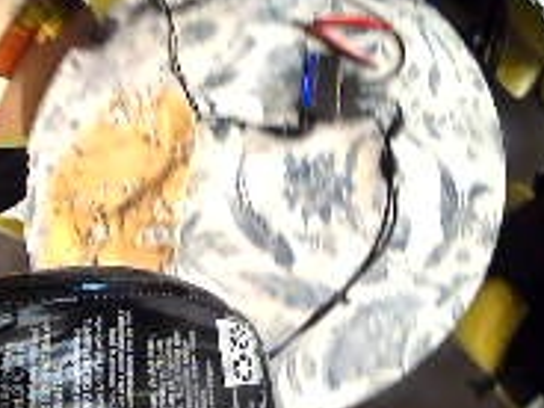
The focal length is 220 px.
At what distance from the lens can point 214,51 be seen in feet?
0.88

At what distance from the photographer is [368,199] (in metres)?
0.21

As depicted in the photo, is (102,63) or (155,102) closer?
(155,102)

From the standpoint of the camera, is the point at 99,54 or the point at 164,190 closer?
the point at 164,190

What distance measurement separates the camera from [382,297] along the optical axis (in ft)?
0.65

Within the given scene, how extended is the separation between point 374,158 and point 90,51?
0.62 m

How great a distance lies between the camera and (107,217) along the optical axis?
0.23 m

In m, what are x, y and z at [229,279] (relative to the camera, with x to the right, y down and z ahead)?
(-0.043, 0.079, 0.222)

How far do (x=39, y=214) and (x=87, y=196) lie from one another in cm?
20.8

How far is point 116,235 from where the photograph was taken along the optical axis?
0.23 metres

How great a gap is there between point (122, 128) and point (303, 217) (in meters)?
0.25

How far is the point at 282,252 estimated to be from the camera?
8.66 inches

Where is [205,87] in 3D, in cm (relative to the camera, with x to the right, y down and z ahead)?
(-7.7, -15.4, 26.5)

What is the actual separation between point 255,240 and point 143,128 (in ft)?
0.63

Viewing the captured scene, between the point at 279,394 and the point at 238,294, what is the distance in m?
0.13

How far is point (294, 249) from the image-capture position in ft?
0.72

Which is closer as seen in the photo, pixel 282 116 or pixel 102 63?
pixel 282 116

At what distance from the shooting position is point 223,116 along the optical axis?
25.3 centimetres

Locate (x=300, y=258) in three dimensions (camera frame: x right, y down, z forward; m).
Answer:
(0.028, 0.052, 0.217)

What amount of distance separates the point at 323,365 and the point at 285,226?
5.89 inches

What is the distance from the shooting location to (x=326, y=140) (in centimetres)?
22.6
